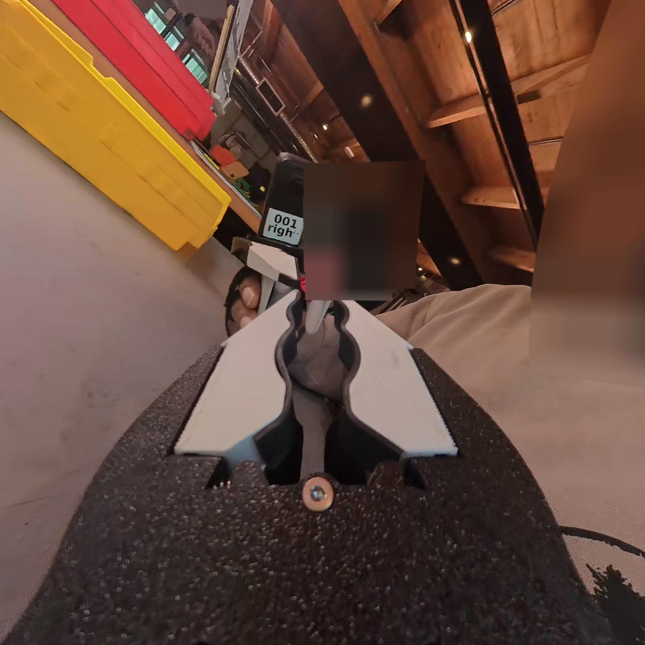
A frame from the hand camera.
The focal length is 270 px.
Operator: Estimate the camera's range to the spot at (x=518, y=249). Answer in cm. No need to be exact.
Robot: 427 cm
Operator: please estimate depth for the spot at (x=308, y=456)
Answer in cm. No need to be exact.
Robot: 28 cm
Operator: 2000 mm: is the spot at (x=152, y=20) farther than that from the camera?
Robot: yep
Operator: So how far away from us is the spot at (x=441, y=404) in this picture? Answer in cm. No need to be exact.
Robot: 8 cm
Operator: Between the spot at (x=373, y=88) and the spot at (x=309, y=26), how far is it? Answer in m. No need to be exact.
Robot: 1.05 m
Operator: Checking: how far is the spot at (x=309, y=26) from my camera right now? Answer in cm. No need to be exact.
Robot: 332 cm
